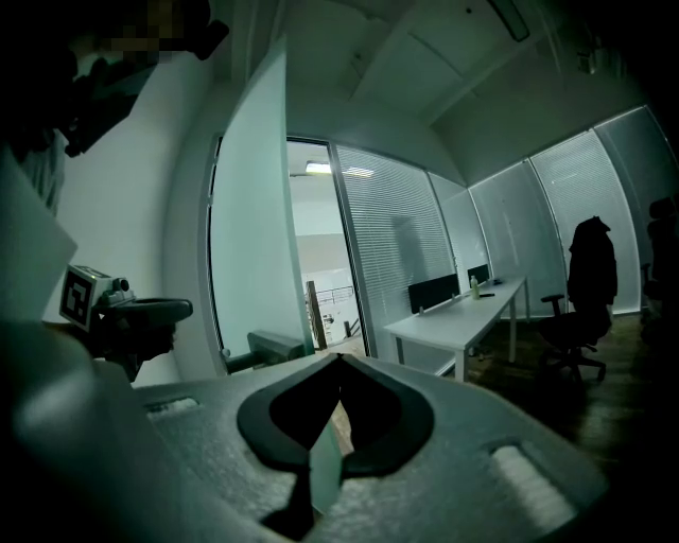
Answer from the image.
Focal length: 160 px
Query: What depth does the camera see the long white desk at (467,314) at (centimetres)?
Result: about 90.2 centimetres
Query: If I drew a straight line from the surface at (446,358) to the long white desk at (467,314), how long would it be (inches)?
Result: about 30.4 inches
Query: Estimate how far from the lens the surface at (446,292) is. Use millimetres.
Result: about 1394 millimetres
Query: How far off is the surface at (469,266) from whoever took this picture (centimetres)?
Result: about 169.6 centimetres
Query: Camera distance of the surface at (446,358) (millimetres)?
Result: about 1339 millimetres
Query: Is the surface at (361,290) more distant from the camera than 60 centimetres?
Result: yes
